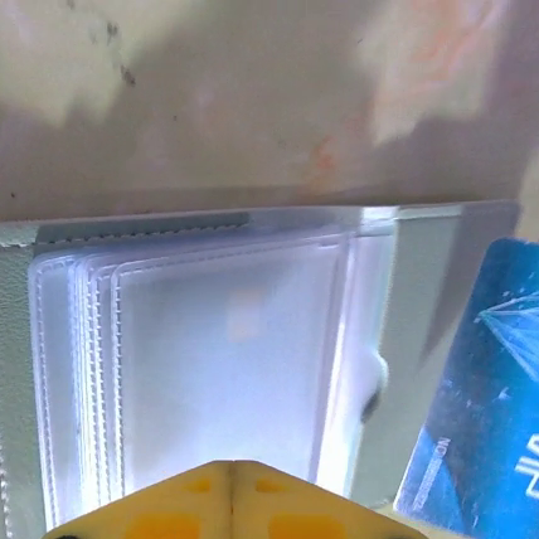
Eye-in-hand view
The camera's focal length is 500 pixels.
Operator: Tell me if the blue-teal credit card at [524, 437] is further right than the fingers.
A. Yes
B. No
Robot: A
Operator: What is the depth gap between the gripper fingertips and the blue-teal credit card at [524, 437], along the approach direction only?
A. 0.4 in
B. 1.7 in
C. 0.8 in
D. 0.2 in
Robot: C
